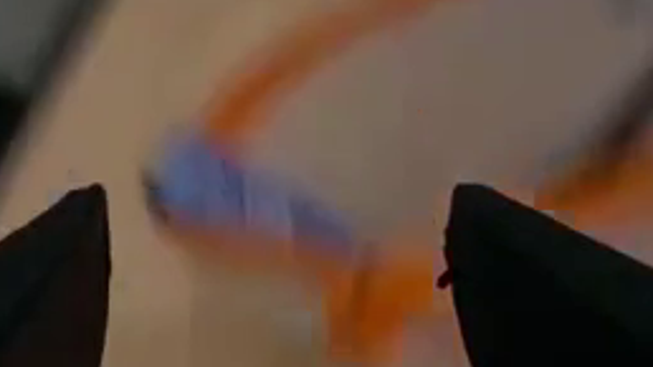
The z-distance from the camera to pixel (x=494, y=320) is 10cm.
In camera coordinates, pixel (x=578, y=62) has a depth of 38cm.
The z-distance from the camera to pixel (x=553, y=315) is 9cm.
